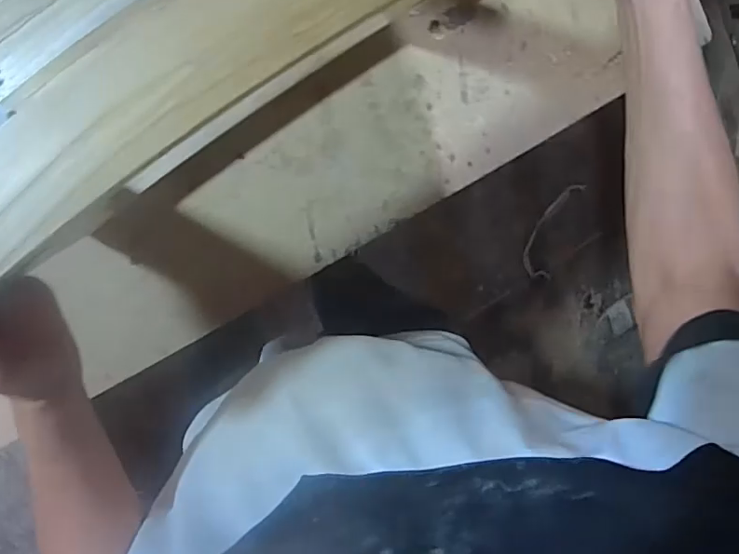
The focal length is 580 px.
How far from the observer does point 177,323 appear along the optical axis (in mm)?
508

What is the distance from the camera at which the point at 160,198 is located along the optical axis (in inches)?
19.01

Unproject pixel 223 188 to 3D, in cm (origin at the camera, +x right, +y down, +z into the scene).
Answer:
(-13.1, -7.9, 50.1)

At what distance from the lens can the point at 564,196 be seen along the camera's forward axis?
4.716 feet

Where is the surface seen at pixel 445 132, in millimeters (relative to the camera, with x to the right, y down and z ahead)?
(75, -141, 550)

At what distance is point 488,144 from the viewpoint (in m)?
0.565

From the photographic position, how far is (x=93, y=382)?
0.497 metres

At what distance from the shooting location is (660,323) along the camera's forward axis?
1.109ft

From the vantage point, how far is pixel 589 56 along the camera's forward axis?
1.910 ft

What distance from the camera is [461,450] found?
0.279 metres

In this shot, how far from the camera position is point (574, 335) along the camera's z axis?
161.5 centimetres
